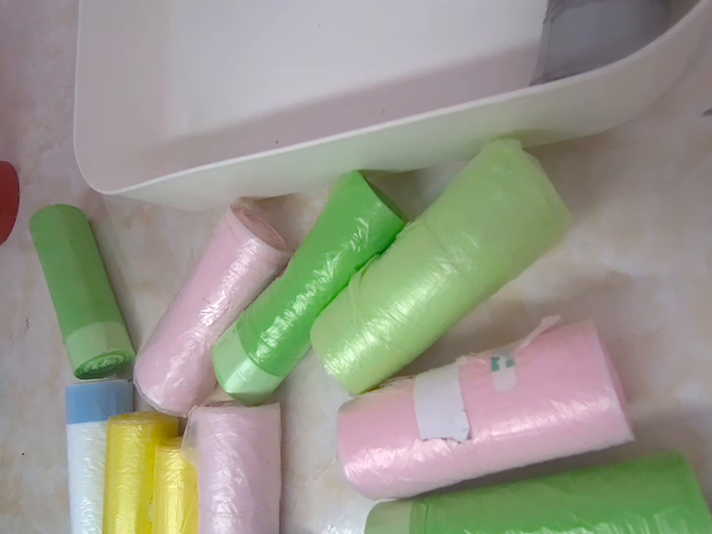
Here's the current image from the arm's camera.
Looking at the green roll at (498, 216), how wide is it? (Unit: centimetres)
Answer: 4.7cm
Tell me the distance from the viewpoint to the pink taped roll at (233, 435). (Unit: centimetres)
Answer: 27.0cm
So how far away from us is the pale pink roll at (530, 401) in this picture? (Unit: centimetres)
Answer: 18.8cm
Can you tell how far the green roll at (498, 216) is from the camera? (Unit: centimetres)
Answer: 19.7cm
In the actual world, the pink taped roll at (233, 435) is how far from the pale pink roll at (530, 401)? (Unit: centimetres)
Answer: 17.0cm
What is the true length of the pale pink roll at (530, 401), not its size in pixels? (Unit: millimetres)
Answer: 129mm
